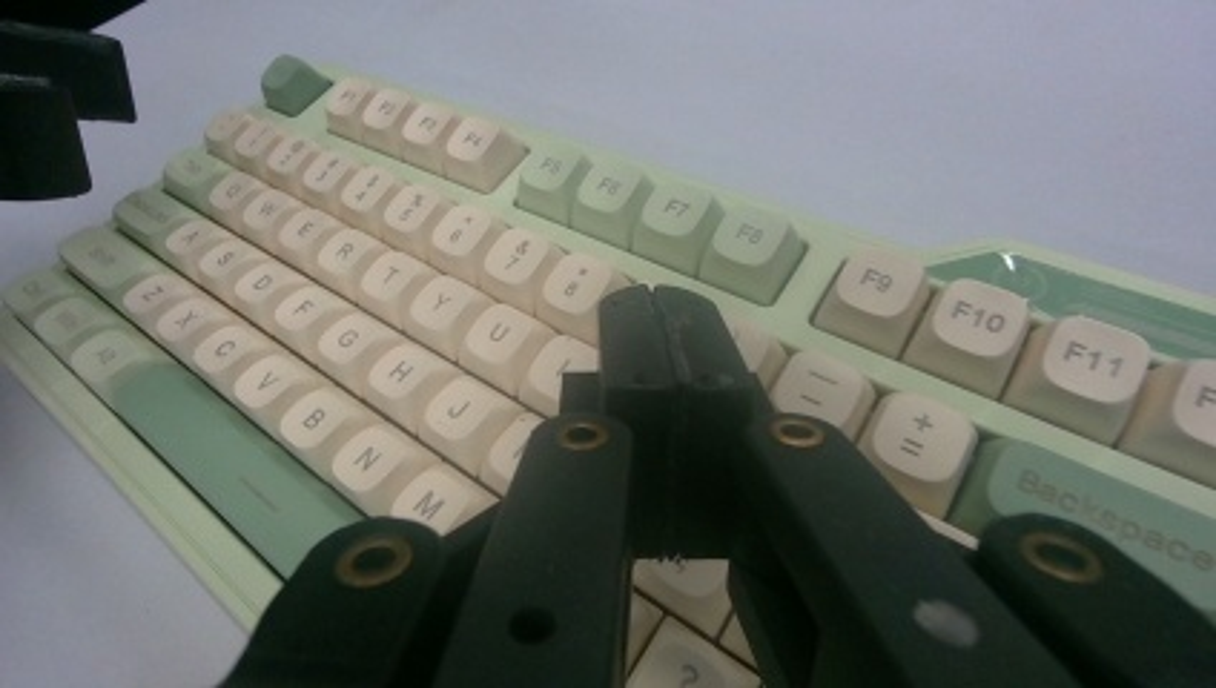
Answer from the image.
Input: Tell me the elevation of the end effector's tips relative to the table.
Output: approximately 1.6 in
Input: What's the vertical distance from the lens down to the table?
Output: approximately 5.4 in
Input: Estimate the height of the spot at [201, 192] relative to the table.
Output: approximately 1.1 in
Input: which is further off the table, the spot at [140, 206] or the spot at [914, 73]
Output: the spot at [140, 206]
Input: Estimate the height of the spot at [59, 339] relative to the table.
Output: approximately 1.1 in
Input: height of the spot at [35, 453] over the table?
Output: approximately 0.0 in
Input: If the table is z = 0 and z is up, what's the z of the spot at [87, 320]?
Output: approximately 1.1 in
